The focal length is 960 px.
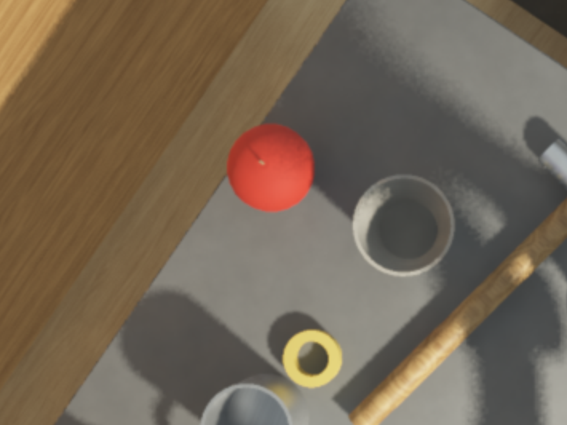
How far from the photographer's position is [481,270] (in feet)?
2.821

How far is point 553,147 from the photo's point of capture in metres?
0.830

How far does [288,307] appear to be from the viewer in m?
0.889

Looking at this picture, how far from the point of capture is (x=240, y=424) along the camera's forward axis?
886 mm

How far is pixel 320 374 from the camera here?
2.824 feet

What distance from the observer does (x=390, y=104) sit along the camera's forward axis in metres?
0.885

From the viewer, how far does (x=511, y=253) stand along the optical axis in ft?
2.761

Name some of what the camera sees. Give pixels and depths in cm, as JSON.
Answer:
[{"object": "hammer", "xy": [507, 278], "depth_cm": 83.0}]

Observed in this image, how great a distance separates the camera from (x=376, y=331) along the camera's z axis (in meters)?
0.873
